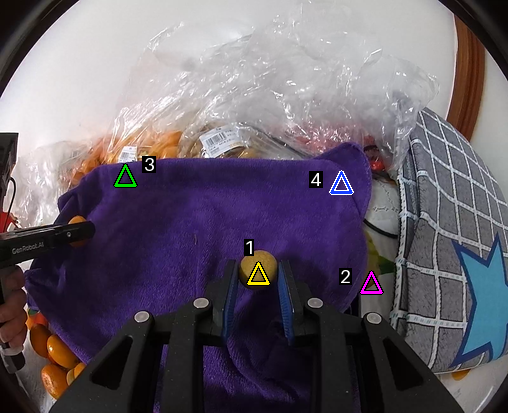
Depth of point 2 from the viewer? 13.0 cm
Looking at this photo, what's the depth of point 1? 11.4 cm
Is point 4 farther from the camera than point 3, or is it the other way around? point 3
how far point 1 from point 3 21.4 cm
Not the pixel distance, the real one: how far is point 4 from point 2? 8.7 cm
